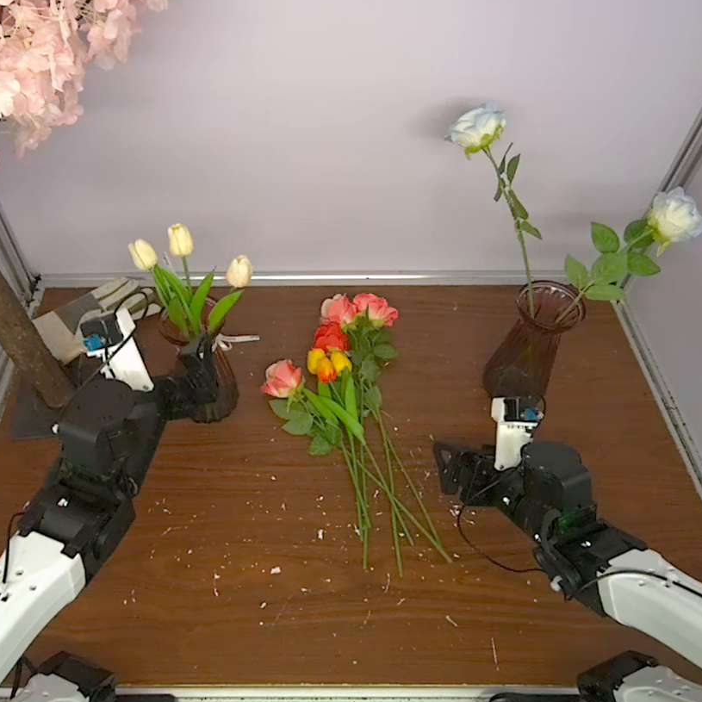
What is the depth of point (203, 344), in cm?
72.6
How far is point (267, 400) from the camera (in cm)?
104.4
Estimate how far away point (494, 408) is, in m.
0.796
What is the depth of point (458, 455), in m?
0.776
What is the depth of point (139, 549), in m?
0.896
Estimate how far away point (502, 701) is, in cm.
77.1
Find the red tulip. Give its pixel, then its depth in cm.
(332, 337), 107.8 cm
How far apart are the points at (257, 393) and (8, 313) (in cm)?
40.4
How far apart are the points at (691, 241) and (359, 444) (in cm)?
54.2
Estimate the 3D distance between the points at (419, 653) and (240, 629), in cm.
23.5
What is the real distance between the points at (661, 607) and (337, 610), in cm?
41.6
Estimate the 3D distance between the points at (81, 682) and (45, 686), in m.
0.036
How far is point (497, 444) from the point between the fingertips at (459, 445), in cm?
10.1
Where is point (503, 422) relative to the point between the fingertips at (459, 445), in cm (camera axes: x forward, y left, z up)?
-9.3, -2.9, 4.6
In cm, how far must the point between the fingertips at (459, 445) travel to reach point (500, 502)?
13.1
